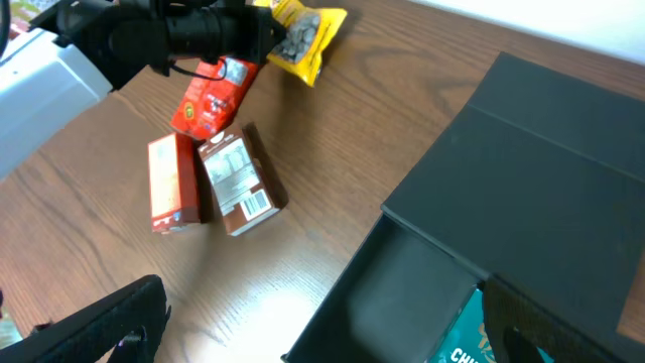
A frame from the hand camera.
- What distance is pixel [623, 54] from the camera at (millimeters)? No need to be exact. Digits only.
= 350
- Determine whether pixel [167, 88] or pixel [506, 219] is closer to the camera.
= pixel [506, 219]
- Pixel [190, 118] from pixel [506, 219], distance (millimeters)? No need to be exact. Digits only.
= 453
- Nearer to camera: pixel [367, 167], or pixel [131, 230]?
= pixel [367, 167]
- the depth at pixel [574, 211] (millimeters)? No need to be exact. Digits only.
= 303
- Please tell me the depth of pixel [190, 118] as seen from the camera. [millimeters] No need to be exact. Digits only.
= 516
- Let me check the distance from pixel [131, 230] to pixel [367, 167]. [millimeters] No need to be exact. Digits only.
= 407
